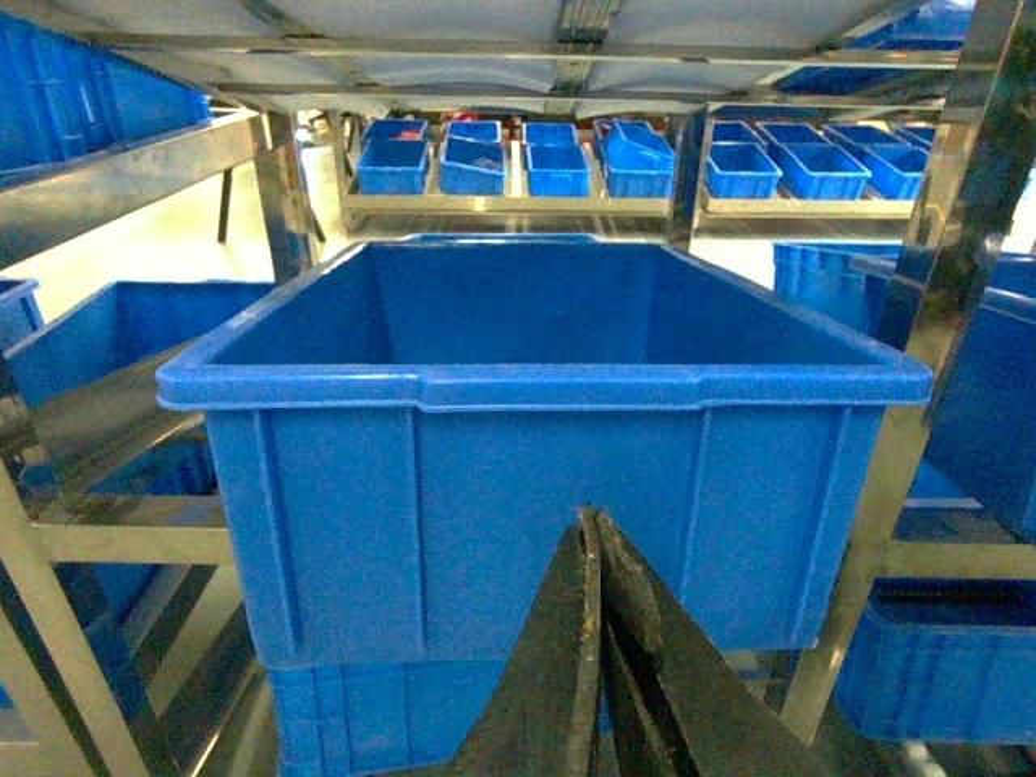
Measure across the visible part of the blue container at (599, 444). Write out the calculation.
Actual size ~ 31.1 cm
Edges: (215, 460), (874, 433)
Apparent size = sqrt((874 - 215)**2 + (460 - 433)**2) = 660 px
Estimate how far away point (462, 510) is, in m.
0.313
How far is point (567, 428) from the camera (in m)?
0.296
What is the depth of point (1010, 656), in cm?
75.0
